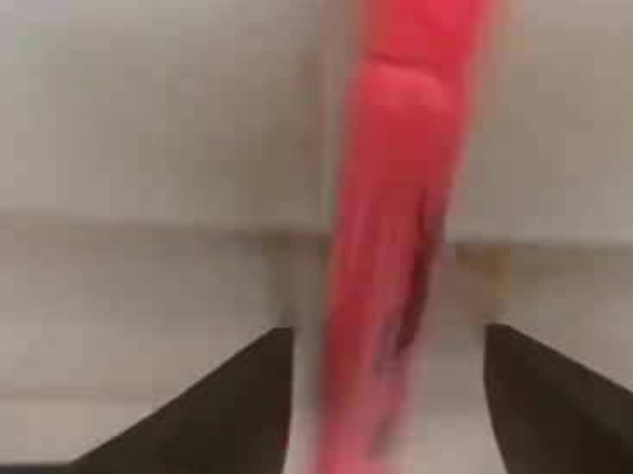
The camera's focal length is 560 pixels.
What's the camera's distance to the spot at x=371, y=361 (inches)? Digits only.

4.2

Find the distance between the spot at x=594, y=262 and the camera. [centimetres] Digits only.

10.1

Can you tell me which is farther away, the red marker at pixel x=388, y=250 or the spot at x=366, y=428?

spot at x=366, y=428

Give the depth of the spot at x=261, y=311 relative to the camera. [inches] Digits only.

4.4

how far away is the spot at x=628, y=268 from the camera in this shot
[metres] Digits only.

0.101

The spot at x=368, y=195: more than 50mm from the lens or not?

yes

